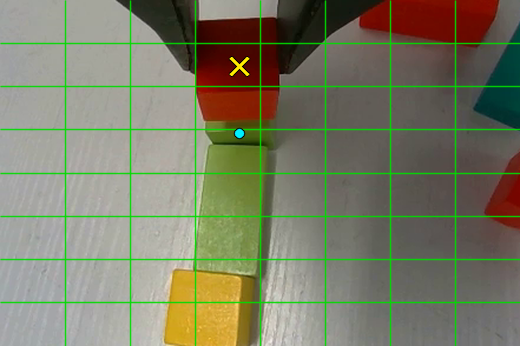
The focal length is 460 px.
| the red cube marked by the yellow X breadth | 26 mm. |
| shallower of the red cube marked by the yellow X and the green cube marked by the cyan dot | The red cube. |
